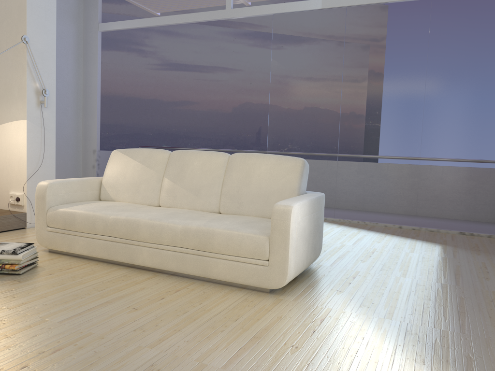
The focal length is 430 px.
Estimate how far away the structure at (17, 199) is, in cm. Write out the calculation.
Edge pixels: (9, 199), (24, 199)
True size: about 14.8 cm
Apparent size = 24 - 9 = 15 px
Depth = focal length * true size / apparent size = 430 * 14.8 / 15 = 424.3 cm
